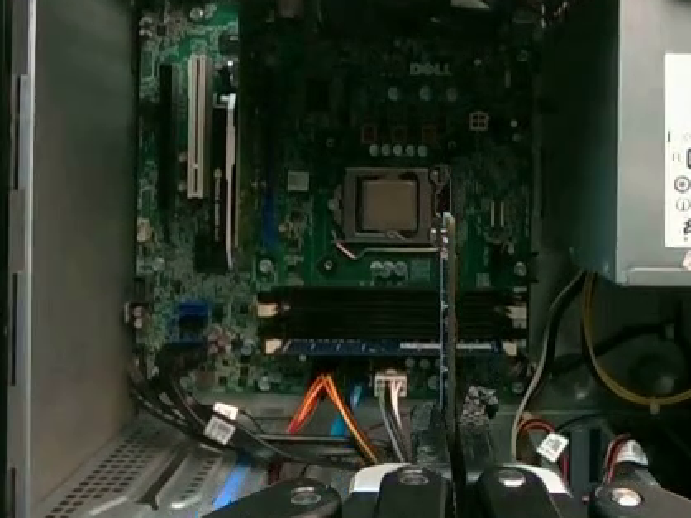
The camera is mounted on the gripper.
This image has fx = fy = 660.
[request] Ignore everything else; how wide is the CPU socket?
[reply] 5.5 centimetres.
[request] What's the distance to the CPU socket from the camera position?
[reply] 39.7 centimetres.
